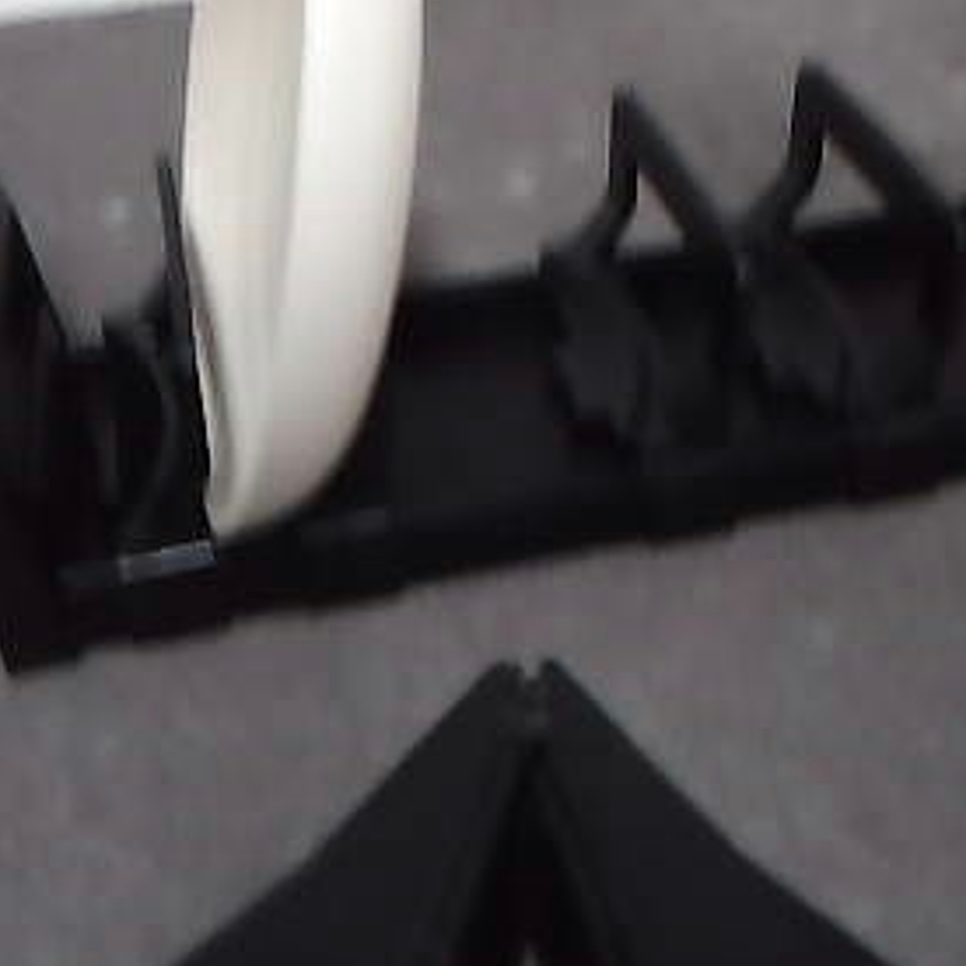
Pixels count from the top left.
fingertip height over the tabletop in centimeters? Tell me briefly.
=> The tips are 16.9cm up.
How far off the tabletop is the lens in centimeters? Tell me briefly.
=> The camera is at 26.5cm.
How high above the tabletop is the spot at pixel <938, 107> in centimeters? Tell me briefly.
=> Its height is 0.0cm.
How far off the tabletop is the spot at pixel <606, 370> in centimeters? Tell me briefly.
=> It's 2.0cm up.
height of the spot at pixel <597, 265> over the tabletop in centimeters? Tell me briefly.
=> It's 2.8cm up.
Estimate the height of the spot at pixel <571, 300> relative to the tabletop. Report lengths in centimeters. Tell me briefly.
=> It's 2.1cm up.
